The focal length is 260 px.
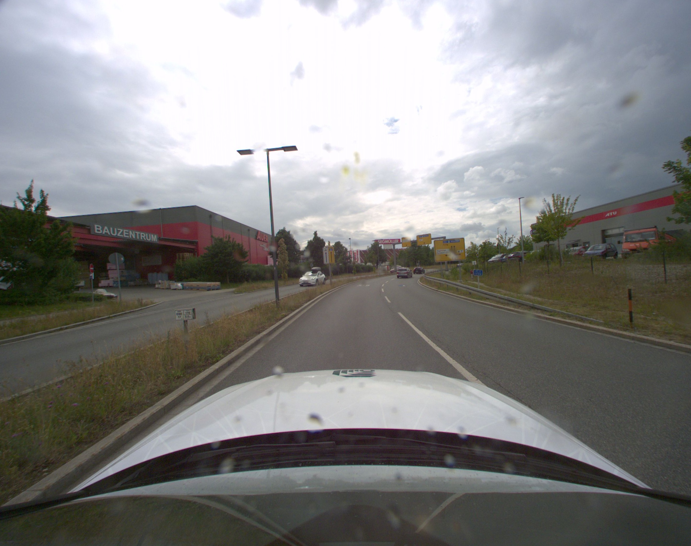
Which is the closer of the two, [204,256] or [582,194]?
[582,194]

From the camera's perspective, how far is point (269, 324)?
717 centimetres

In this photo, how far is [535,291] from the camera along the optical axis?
506 inches

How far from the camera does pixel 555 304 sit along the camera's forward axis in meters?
9.54

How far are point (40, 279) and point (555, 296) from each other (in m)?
26.5

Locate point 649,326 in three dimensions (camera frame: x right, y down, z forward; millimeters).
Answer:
(6678, 1215, 5777)

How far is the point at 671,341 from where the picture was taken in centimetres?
482

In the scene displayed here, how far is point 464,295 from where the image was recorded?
13.9 metres

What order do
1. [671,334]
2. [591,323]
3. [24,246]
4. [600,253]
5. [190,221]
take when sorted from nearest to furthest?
[671,334] → [591,323] → [24,246] → [600,253] → [190,221]

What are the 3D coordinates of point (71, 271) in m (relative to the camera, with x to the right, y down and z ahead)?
(-20.92, 0.00, 19.40)

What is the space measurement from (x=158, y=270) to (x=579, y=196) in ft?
158

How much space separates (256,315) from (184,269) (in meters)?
30.2

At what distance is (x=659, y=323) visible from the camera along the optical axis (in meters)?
5.53

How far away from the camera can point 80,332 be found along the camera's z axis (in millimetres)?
7827

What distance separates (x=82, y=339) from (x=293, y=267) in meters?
44.3

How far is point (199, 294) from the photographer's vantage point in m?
21.7

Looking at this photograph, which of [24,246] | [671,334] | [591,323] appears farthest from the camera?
[24,246]

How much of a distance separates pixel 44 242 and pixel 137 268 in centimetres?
2847

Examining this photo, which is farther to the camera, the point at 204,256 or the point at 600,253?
the point at 204,256

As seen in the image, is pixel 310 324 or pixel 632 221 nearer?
pixel 310 324

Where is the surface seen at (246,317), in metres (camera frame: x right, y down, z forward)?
(-3.28, 1.43, 8.18)

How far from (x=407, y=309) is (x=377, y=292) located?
7.57 meters

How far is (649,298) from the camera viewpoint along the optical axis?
8.01 m
